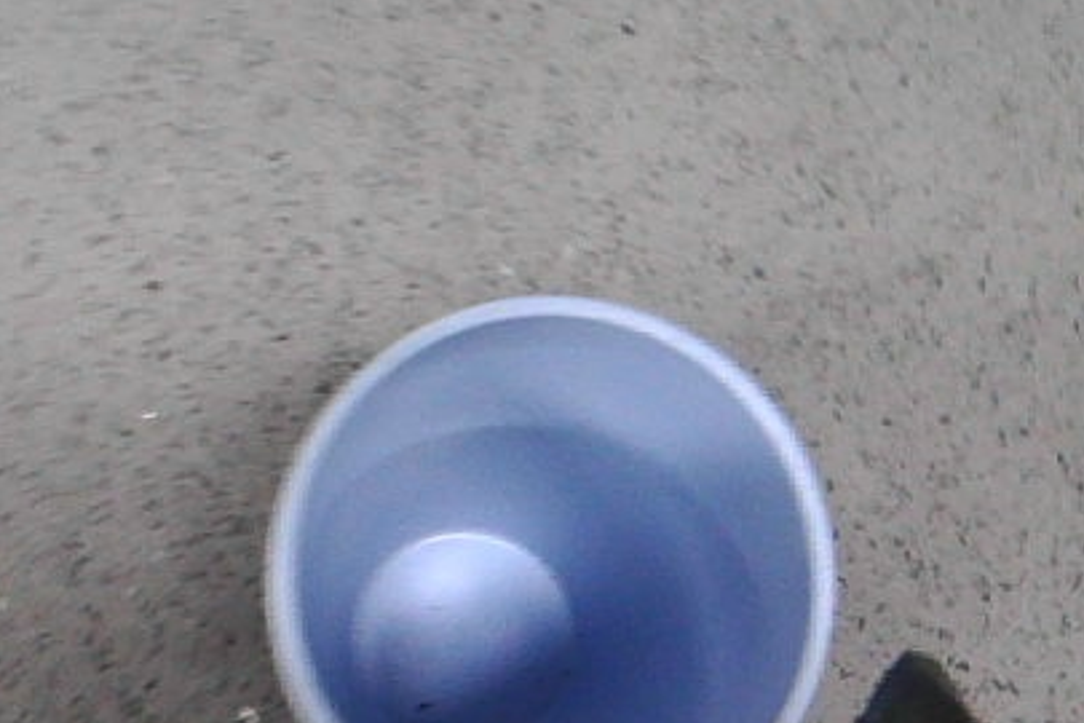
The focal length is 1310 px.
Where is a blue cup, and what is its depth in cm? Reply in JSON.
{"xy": [550, 547], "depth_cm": 27.9}
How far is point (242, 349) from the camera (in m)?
0.293
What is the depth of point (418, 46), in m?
0.314
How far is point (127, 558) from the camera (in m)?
0.281
